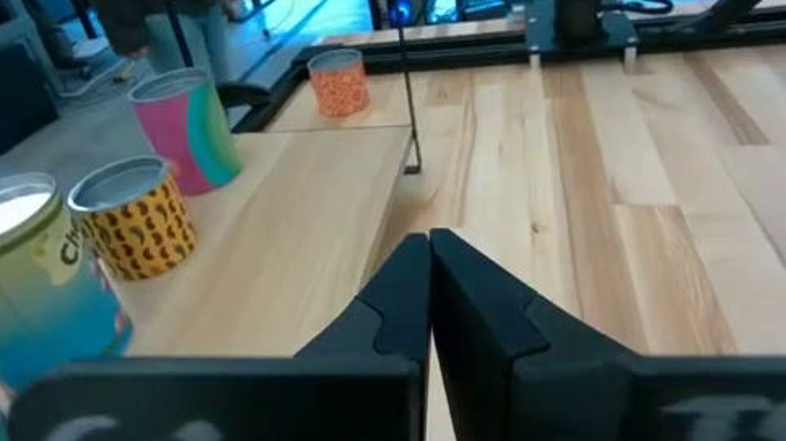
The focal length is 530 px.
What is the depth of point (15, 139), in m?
2.73
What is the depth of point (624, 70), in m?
0.59
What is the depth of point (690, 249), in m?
0.34
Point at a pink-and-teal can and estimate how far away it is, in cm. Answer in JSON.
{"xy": [181, 113], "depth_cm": 38.4}
